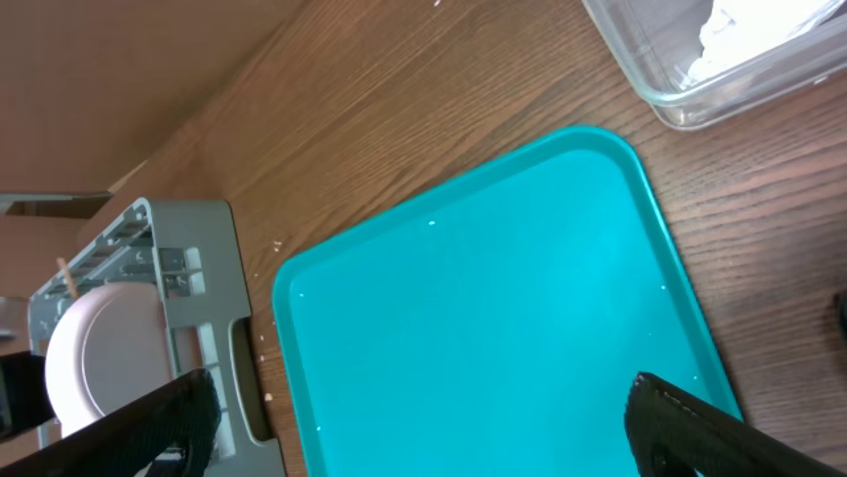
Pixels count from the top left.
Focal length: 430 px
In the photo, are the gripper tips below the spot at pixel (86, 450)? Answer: no
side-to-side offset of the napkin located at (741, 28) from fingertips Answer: 18.4 centimeters to the right
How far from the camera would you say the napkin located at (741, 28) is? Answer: ~24.5 centimeters
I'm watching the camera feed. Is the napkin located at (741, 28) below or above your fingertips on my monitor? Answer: above
